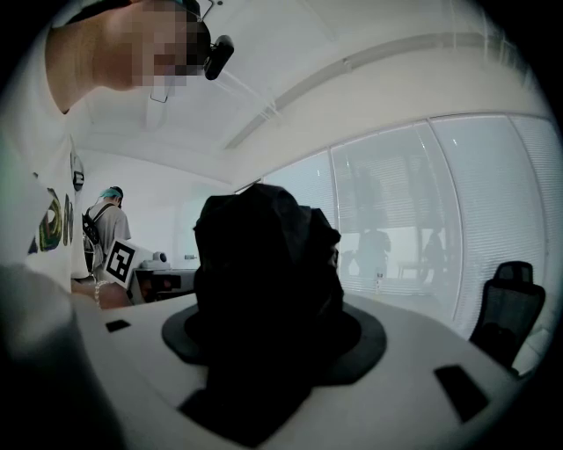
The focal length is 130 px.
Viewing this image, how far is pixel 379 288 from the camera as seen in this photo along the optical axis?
949 mm

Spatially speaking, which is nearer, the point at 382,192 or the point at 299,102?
the point at 382,192

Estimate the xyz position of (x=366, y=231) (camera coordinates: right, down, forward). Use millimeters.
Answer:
(783, 72, 1105)

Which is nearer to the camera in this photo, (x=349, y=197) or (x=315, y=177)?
(x=349, y=197)

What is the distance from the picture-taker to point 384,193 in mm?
1011

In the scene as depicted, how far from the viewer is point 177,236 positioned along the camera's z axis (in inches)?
76.36

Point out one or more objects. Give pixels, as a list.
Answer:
- umbrella (263,263)

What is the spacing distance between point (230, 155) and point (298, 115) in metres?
1.927

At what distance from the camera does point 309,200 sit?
1.547m

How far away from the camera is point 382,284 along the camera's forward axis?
0.947 metres

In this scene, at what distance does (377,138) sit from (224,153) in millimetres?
3062

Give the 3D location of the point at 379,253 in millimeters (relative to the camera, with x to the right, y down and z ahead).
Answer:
(865, 263, 1004)

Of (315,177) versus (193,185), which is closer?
(315,177)

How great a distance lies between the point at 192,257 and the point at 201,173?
1679 mm

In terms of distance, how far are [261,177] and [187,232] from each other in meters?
1.640

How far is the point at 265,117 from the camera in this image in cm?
204.1

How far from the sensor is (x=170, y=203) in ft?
6.317

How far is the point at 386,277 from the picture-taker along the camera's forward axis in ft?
3.061
